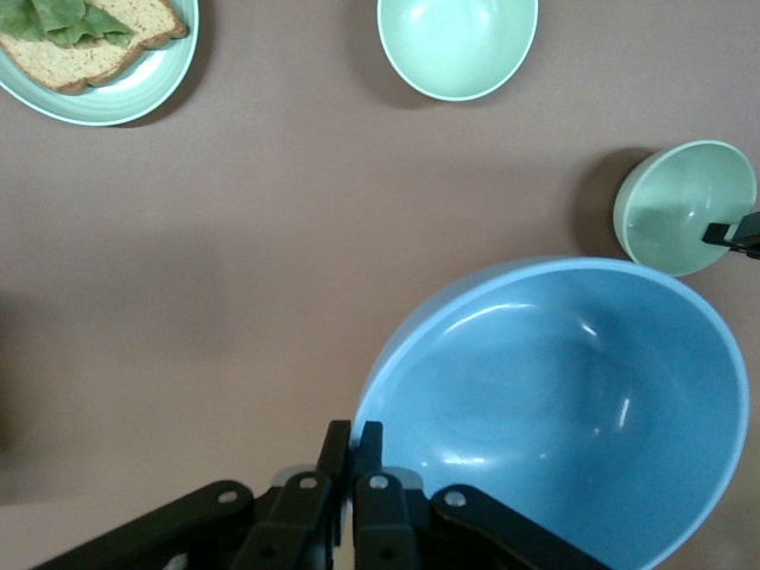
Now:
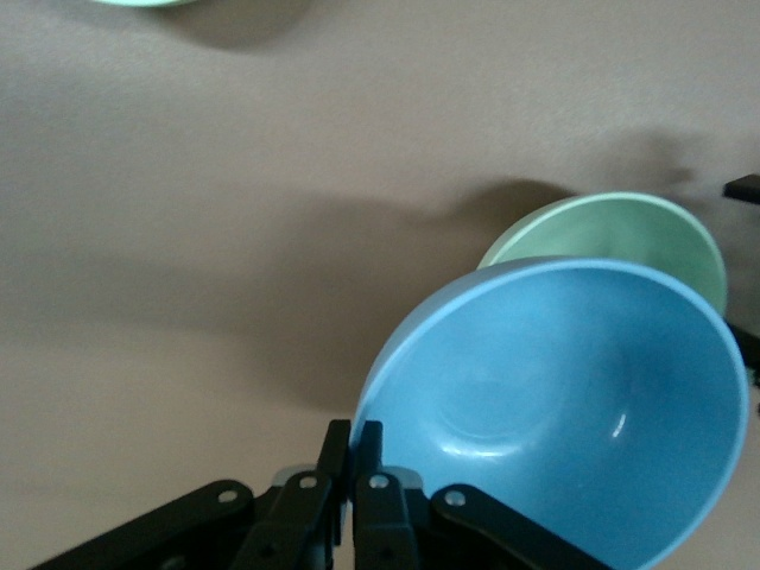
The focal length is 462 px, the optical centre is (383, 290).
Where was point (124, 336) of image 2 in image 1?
[425, 270]
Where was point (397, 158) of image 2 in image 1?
[561, 144]
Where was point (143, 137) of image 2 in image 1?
[434, 159]
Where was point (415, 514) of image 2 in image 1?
on the gripper
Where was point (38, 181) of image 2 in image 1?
[383, 192]
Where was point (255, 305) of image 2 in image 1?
[494, 239]
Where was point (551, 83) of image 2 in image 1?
[635, 89]
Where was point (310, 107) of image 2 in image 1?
[516, 127]
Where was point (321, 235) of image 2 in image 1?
[526, 193]
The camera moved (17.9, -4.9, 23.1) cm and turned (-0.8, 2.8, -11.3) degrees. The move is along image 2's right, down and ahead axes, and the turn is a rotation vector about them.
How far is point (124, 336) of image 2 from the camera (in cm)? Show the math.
Match in image 1: (425, 270)
Lens distortion: small
With the camera's turn undone = (425, 270) rotated by (0.8, -2.8, 11.3) degrees = (406, 270)
Disparity in x = 406 - 124 = 282 px
Pixels from centre = 406 - 383 = 23 px
Depth = (focal length * move right - pixels from centre * move ahead) / disparity = (462 * 17.9 - 23 * 23.1) / 282 = (8269.8 - 531.3) / 282 = 7738.5 / 282 = 27.4 cm
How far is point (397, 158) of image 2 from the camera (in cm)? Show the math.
Match in image 1: (561, 144)
Lens distortion: small
With the camera's turn undone = (561, 144) rotated by (0.8, -2.8, 11.3) degrees = (562, 175)
Disparity in x = 562 - 397 = 165 px
Pixels from centre = 562 - 383 = 179 px
Depth = (focal length * move right - pixels from centre * move ahead) / disparity = (462 * 17.9 - 179 * 23.1) / 165 = (8269.8 - 4134.9) / 165 = 4134.9 / 165 = 25.1 cm
